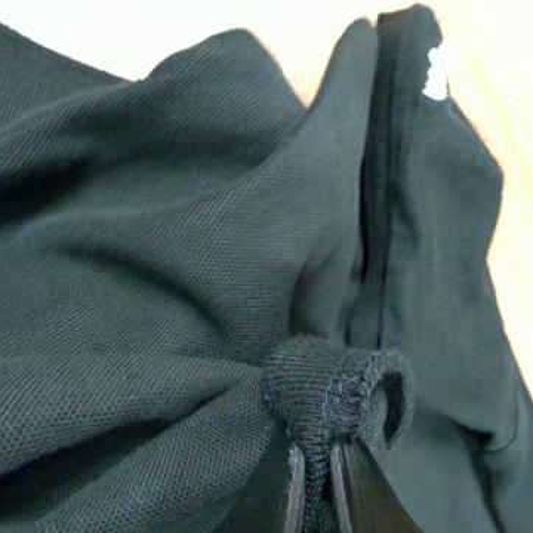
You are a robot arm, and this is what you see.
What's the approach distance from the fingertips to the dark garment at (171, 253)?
2.1 centimetres
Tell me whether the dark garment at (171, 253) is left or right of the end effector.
Left
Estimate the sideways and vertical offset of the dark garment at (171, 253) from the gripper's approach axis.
Left by 3.3 centimetres, up by 3.1 centimetres
